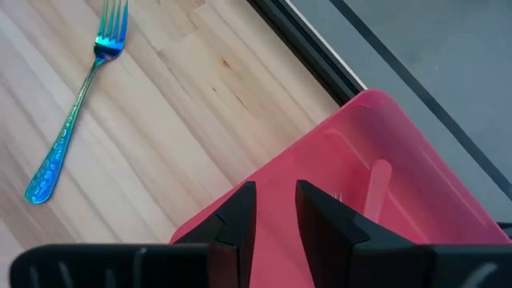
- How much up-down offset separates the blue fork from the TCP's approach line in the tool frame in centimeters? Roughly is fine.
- 6cm up
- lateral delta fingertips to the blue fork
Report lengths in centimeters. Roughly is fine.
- 14cm to the left
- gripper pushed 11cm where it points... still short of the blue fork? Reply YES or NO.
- YES
